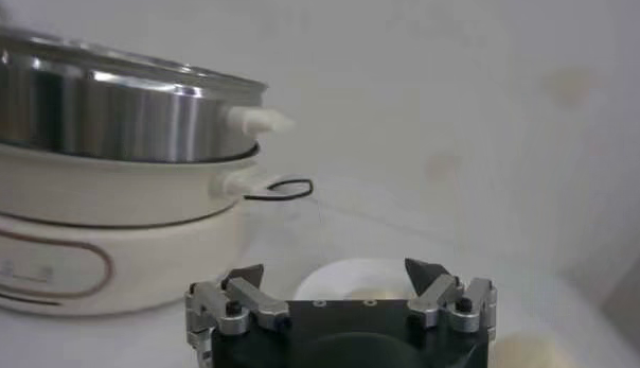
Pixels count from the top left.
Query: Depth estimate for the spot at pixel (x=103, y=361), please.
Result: It's about 25.3 cm away.
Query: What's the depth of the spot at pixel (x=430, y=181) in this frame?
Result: Roughly 62.0 cm from the viewpoint.
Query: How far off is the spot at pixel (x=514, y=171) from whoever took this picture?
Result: The spot at pixel (x=514, y=171) sits about 57.9 cm away.
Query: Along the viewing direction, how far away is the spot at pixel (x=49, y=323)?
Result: The depth is 26.1 cm.
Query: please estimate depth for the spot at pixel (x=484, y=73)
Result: The depth is 57.0 cm.
